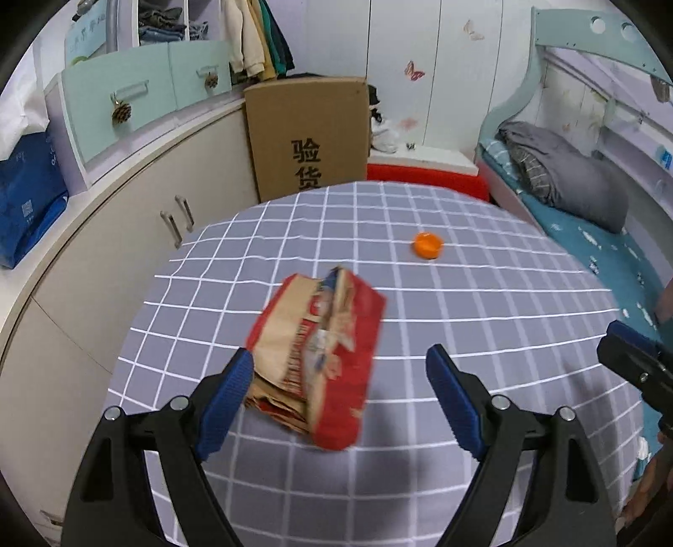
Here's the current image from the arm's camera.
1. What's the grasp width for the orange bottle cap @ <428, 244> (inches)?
1.3 inches.
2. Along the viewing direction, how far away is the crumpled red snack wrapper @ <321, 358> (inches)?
5.5 inches.
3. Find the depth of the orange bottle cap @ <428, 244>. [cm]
25.3 centimeters.
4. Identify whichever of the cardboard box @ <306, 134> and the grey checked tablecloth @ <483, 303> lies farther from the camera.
The cardboard box.
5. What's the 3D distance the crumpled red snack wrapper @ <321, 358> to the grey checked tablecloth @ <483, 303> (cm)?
16.4 centimeters.
